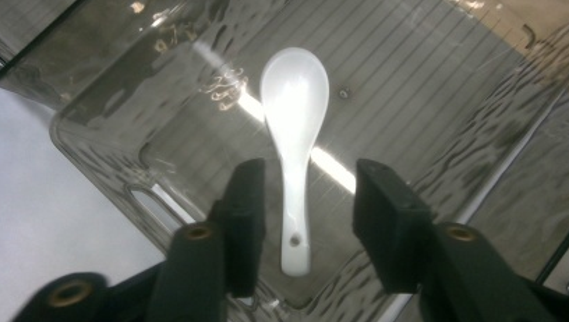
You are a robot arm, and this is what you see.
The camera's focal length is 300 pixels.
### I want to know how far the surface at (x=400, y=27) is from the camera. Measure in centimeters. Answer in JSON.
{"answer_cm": 21.3}

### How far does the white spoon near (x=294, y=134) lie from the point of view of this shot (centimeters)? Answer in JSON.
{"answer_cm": 18.9}

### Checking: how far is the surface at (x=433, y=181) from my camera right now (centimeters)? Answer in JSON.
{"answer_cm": 17.7}

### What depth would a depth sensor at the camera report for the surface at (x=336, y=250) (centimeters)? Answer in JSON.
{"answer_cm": 19.4}

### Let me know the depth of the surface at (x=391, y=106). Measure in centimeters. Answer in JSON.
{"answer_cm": 20.5}

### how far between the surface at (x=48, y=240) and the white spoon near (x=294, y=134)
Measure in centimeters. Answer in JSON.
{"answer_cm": 17.5}

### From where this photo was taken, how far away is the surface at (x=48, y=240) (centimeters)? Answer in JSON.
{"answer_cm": 19.4}

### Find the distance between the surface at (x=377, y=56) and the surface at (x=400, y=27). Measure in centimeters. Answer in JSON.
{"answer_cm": 2.8}

